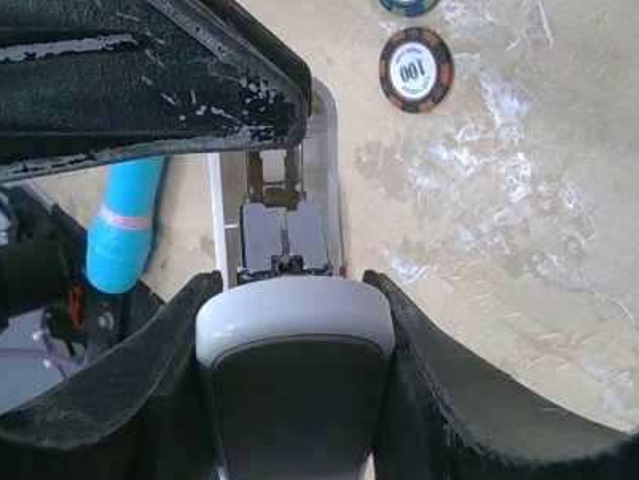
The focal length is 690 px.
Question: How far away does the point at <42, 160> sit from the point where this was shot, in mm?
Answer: Approximately 128 mm.

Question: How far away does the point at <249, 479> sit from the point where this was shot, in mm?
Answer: Approximately 135 mm.

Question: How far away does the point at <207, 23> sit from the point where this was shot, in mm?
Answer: Approximately 120 mm.

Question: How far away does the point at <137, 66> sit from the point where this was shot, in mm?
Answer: Approximately 125 mm.

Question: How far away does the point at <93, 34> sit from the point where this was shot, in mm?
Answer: Approximately 120 mm.

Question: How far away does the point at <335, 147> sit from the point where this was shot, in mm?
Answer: Approximately 143 mm.

